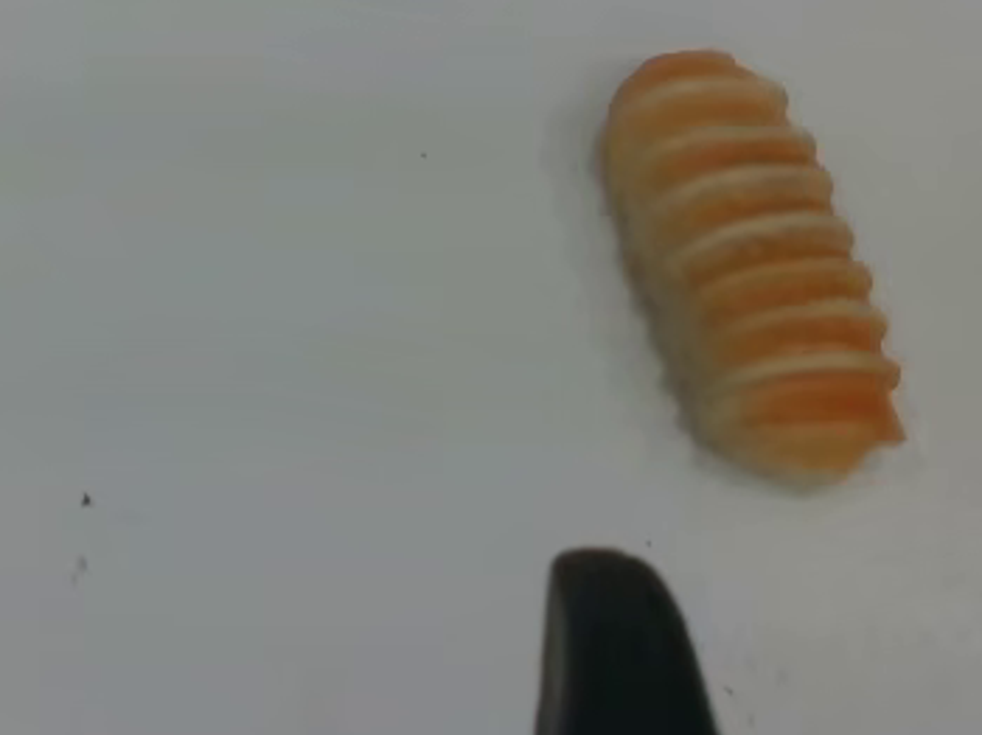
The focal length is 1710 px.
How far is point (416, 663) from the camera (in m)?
0.489
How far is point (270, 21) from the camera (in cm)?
60.2
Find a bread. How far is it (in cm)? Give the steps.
Position in the image: (758, 270)
Opposite edges: (660, 58), (832, 482)
Size in the image = sqrt((832 - 660)^2 + (482 - 58)^2) = 458 px
Real size ≈ 14.4 cm
Distance = focal length * real size / size in the image = 1710 * 14.4 / 458 = 53.8 cm
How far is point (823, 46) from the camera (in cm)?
59.1
